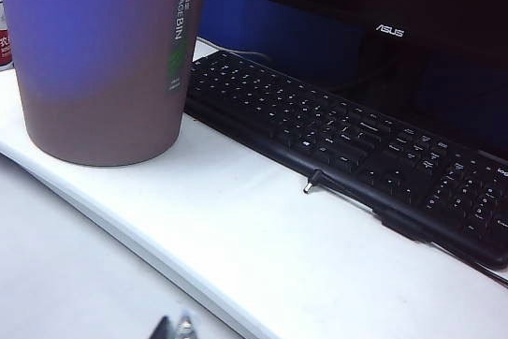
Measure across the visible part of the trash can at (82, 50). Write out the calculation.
True span ≈ 16.2 cm
Opposite edges: (12, 50), (194, 50)
Apparent span = 194 − 12 = 182 px
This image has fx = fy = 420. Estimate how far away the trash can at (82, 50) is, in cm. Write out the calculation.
Distance from the camera = focal length × true span ÷ apparent span = 420 × 16.2 ÷ 182 = 37.4 cm
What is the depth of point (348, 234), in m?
0.390
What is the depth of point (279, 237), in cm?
37.5
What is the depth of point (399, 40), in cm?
46.8
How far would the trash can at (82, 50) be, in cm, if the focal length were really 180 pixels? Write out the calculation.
Distance from the camera = focal length × true span ÷ apparent span = 180 × 16.2 ÷ 182 = 16.0 cm
